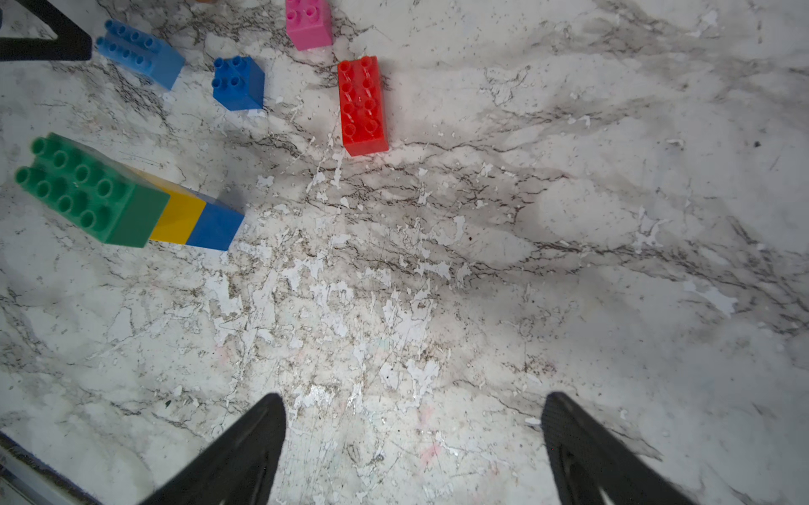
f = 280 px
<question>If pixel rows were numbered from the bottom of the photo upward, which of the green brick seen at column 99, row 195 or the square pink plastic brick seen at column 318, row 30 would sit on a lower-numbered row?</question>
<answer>the green brick</answer>
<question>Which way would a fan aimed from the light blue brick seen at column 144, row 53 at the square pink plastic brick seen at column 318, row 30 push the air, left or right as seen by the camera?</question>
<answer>right</answer>
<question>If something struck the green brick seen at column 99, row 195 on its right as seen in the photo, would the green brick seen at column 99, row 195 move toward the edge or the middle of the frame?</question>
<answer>the edge</answer>
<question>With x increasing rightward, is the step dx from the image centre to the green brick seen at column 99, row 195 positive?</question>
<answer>no</answer>
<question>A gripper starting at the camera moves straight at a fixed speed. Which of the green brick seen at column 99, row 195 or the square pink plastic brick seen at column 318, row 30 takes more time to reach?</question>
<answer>the square pink plastic brick</answer>
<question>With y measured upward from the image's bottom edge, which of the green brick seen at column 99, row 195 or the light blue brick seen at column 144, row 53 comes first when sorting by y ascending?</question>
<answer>the green brick</answer>
